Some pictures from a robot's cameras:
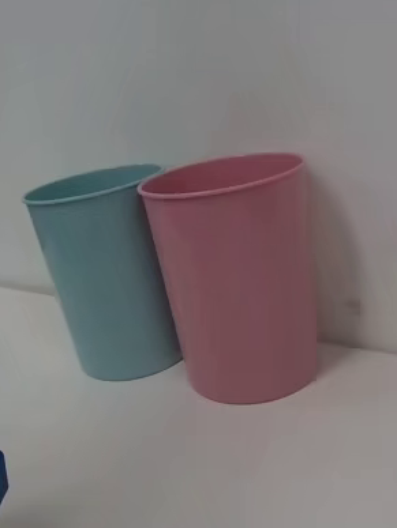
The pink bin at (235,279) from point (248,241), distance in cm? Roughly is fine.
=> 4 cm
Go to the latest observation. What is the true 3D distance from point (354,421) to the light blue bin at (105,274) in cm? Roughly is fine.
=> 29 cm
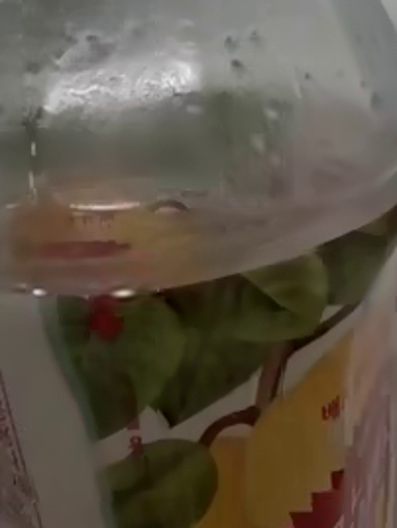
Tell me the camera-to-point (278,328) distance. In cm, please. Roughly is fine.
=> 8 cm
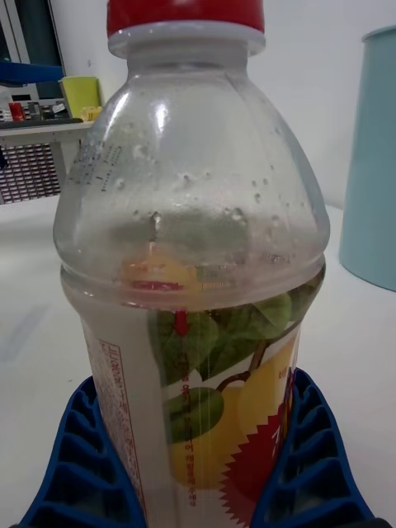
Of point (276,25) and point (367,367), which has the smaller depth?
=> Point (367,367)
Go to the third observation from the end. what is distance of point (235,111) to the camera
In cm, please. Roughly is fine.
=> 60 cm
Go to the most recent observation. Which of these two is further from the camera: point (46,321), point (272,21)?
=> Point (272,21)
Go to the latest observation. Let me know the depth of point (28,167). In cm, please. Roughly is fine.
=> 250 cm
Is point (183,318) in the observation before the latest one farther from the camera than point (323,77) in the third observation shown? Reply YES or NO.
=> NO
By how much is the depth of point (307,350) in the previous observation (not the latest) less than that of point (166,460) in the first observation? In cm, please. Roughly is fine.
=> 40 cm
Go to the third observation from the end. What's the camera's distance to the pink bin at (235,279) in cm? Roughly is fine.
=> 49 cm
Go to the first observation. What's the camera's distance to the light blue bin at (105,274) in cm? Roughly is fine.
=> 58 cm
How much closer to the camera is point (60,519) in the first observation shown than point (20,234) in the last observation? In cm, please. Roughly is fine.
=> 10 cm
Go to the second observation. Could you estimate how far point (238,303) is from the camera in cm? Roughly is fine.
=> 8 cm
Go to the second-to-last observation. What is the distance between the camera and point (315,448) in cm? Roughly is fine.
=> 9 cm
